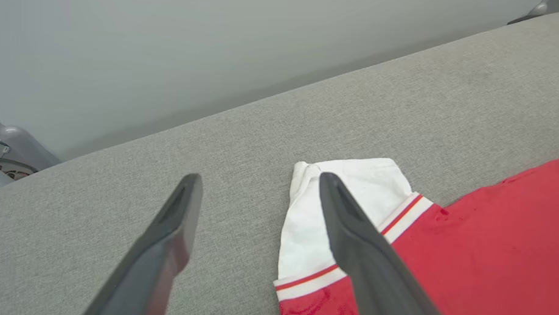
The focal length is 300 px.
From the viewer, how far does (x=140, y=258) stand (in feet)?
0.22

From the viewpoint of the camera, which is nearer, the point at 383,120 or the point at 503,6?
the point at 383,120

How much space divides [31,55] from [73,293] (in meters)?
0.37

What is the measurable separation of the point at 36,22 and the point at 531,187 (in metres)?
0.62

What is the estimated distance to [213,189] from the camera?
11.78 inches

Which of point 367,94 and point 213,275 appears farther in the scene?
point 367,94

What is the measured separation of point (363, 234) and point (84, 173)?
1.110 feet

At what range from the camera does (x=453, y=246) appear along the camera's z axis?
274 millimetres

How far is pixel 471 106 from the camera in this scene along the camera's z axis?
1.237 ft

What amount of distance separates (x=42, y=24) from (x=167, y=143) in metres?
0.26

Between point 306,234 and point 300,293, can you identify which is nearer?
point 300,293

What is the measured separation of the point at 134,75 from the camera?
493mm

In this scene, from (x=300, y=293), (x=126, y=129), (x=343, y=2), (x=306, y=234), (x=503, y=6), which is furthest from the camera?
(x=503, y=6)

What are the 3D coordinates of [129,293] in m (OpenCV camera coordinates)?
(-0.033, 0.030, 0.061)

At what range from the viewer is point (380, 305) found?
2.55 inches

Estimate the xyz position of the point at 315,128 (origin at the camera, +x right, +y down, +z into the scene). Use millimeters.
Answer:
(42, -34, 352)

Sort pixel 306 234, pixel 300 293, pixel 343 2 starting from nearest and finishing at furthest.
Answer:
pixel 300 293 → pixel 306 234 → pixel 343 2

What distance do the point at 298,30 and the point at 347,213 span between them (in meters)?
0.52

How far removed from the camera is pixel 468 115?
368 mm

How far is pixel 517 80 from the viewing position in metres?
0.41

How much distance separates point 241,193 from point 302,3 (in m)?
0.36

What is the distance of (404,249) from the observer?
10.52 inches

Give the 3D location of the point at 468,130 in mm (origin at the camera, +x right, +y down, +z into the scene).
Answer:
(211, -31, 353)
